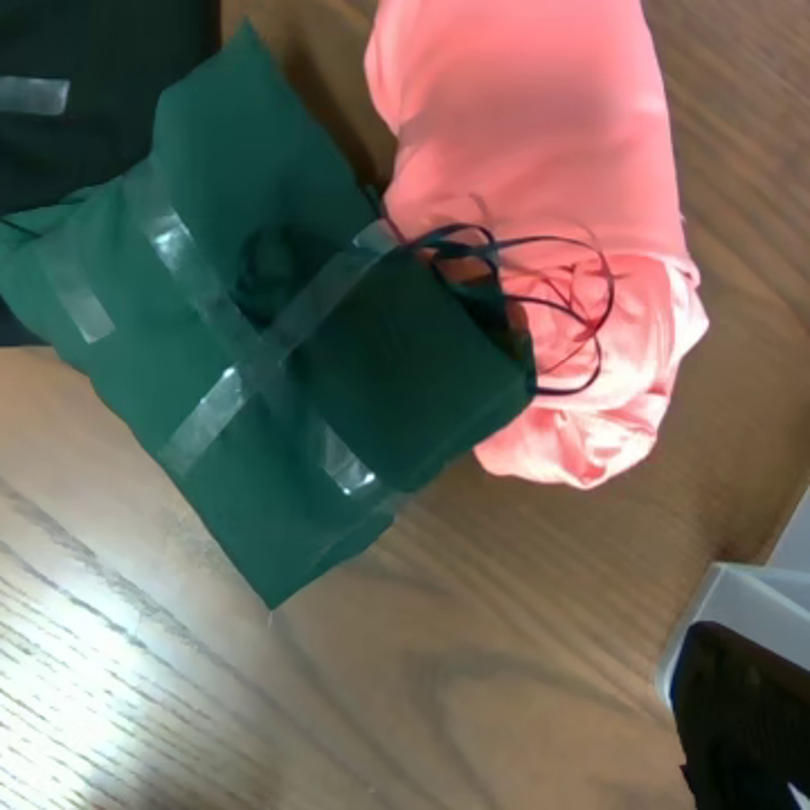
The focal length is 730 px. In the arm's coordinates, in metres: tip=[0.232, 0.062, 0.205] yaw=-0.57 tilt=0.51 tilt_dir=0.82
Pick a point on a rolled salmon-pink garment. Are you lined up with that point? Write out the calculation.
Rolled salmon-pink garment: at (543, 250)
Spot straight below the gripper: (258, 517)
Gap right in the image ≈ 0.105 m
Gap up in the image ≈ 0.101 m
Image right, in the arm's axes = (cos(yaw), sin(yaw)) = (cos(-0.57), sin(-0.57)) = (0.842, -0.540)
Image up, in the arm's axes = (-sin(yaw), cos(yaw)) = (0.540, 0.842)
Move = gap right · image right + gap up · image up = 0.105 · (0.842, -0.540) + 0.101 · (0.540, 0.842) = (0.143, 0.028) m
Goal = tip + move = (0.232, 0.062) + (0.143, 0.028) = (0.375, 0.090) m
Length of the move = √(0.143² + 0.028²) = 0.146 m
Lined up (within 0.02 m)? 0.146 ≥ 0.02, so no
